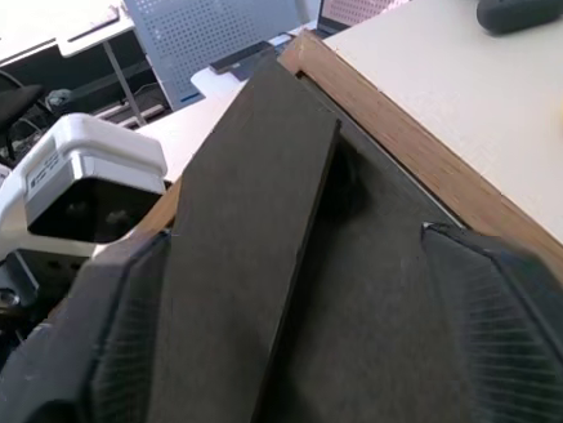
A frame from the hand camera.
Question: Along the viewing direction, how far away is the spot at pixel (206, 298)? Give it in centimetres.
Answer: 13.7 centimetres

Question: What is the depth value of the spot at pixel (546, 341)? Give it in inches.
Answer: 2.7 inches

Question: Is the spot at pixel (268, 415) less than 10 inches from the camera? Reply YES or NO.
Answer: YES

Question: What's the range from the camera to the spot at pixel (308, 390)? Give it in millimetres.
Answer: 124 millimetres

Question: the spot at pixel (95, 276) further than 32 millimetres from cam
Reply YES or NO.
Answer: YES

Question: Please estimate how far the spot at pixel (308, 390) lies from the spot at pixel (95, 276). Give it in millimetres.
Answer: 67 millimetres

